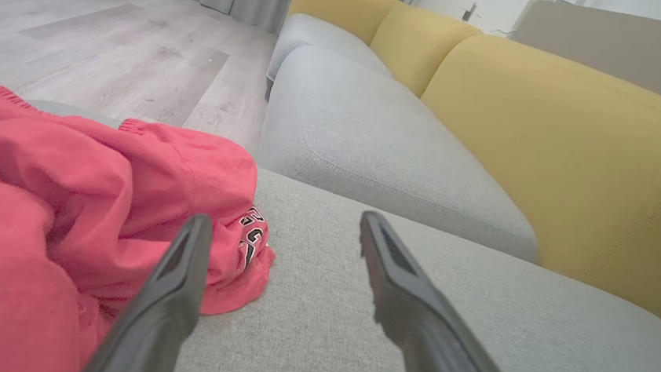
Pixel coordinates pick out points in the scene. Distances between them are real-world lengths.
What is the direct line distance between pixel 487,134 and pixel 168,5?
Approx. 260.0 cm

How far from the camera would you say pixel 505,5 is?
Approx. 198.6 cm

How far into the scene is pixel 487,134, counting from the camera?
Approx. 122.3 cm

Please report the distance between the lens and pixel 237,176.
Approx. 27.7 cm

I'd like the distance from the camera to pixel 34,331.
Approx. 12.9 cm

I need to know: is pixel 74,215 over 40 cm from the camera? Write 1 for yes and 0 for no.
0

